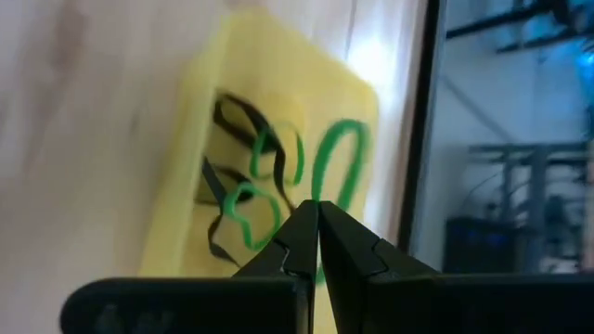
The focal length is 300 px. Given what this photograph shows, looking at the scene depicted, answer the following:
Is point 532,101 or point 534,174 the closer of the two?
point 534,174

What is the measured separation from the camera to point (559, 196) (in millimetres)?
2420

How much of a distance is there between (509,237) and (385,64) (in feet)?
7.689

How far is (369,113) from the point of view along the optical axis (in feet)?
1.048

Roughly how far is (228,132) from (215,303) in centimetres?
18.4

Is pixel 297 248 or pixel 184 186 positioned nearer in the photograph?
pixel 297 248

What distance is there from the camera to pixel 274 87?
0.780ft

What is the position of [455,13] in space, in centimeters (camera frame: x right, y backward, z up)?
(119.7, -224.9, 114.0)

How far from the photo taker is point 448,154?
2397 mm

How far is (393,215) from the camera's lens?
0.358 meters

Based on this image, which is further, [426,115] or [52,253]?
[426,115]

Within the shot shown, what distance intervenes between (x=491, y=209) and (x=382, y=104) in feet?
9.231

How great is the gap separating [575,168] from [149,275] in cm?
313.2

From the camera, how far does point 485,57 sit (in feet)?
9.160

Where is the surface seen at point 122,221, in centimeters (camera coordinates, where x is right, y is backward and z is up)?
(-9.9, -17.2, -3.2)

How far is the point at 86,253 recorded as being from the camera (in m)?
0.160

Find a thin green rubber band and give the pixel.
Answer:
[336,167]

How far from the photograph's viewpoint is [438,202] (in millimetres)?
2303
